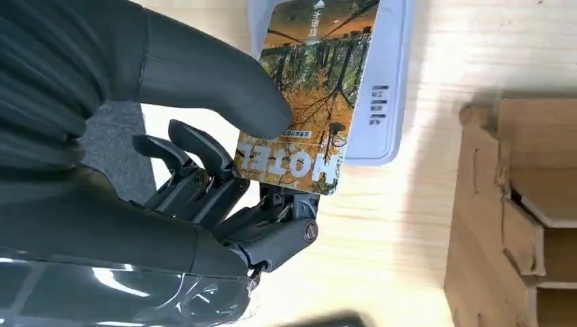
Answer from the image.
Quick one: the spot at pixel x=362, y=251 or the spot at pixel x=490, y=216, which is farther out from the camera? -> The spot at pixel x=362, y=251
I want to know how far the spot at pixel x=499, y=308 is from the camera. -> 15 cm
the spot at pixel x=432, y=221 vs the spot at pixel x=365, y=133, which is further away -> The spot at pixel x=432, y=221
